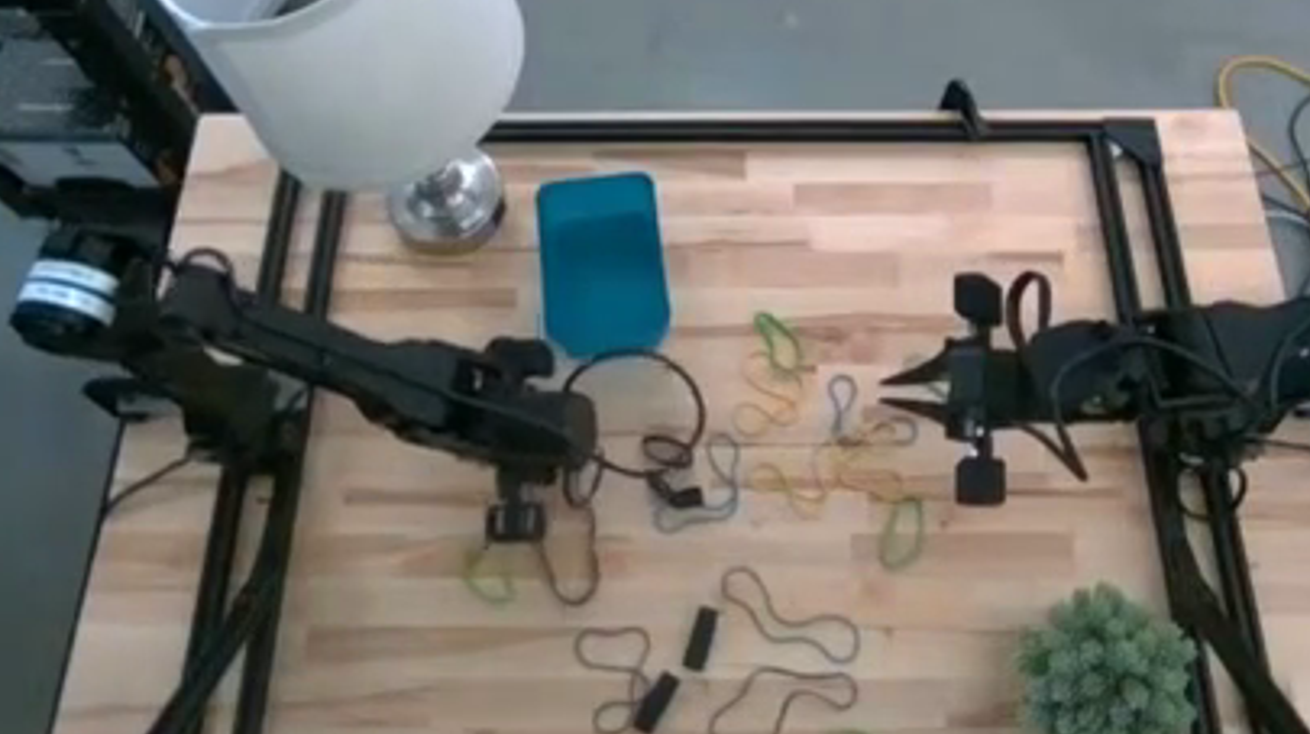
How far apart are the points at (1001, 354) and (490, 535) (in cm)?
46.7
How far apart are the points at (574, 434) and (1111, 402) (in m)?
0.405
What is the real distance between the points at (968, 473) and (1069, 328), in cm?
15.3
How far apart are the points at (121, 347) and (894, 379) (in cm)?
58.4
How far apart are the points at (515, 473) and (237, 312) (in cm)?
31.9
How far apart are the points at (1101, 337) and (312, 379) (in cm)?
55.8
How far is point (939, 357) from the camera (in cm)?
84.4
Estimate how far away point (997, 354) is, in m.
0.782
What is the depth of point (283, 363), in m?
0.716
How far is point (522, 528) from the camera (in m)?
0.908
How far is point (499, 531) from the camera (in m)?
0.913
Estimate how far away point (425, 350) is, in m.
0.780
